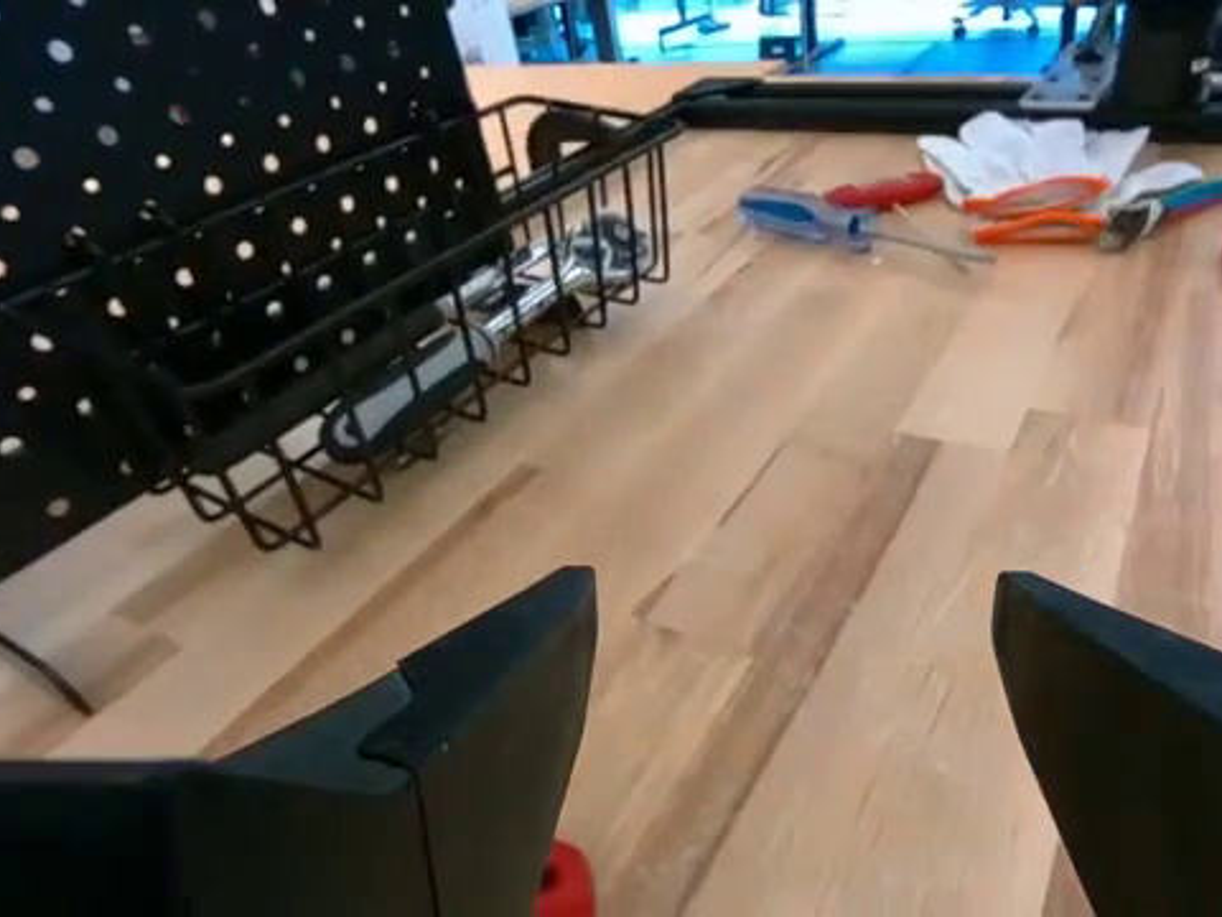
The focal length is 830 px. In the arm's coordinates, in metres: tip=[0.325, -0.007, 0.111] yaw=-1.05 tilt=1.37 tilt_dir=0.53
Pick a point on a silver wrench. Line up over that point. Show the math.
Silver wrench: pixel (472, 332)
Where the gripper would land: below the picture
Error right in the picture ~ -0.121 m
Error up in the picture ~ 0.248 m
Picture right, in the arm's axes = (cos(yaw), sin(yaw)) = (cos(-1.05), sin(-1.05)) = (0.498, -0.867)
Picture up, in the arm's axes = (-sin(yaw), cos(yaw)) = (0.867, 0.498)
Move = error right * picture right + error up * picture up = -0.121 * (0.498, -0.867) + 0.248 * (0.867, 0.498) = (0.155, 0.228) m
New position = tip + move = (0.325, -0.007) + (0.155, 0.228) = (0.480, 0.221) m
Distance to move = sqrt(0.155**2 + 0.228**2) = 0.276 m
Lined up to begin with (within 0.02 m)? 0.276 >= 0.02, so no
